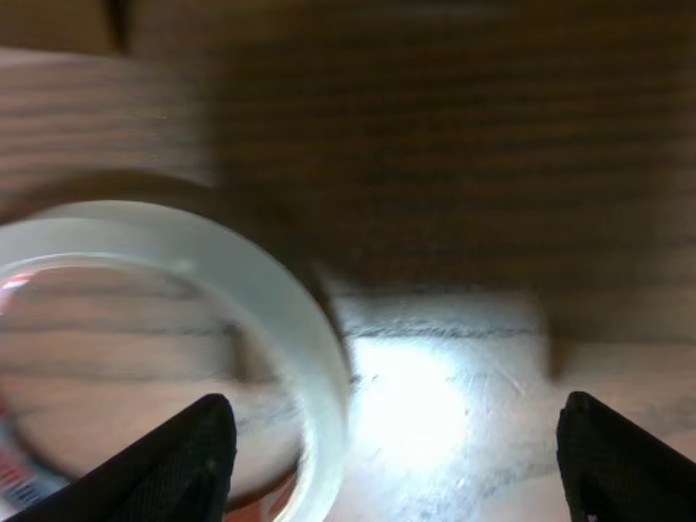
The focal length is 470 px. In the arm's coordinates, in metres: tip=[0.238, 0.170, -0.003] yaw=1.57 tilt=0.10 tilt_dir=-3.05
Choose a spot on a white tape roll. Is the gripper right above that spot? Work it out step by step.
White tape roll: at (112, 234)
Spot straight below the gripper: (393, 395)
Gap right in the picture ≈ -0.051 m
Gap up in the picture ≈ 0.040 m
Picture right, in the arm's axes = (cos(yaw), sin(yaw)) = (cos(1.57), sin(1.57)) = (0.001, 1.000)
Picture up, in the arm's axes = (-sin(yaw), cos(yaw)) = (-1.000, 0.001)
Move = gap right × picture right + gap up × picture up = -0.051 × (0.001, 1.000) + 0.040 × (-1.000, 0.001) = (-0.040, -0.051) m
Goal = tip + move = (0.238, 0.170) + (-0.040, -0.051) = (0.198, 0.119) m
Length of the move = √((-0.040)² + (-0.051)²) = 0.065 m
Lined up (within 0.02 m)? 0.065 ≥ 0.02, so no
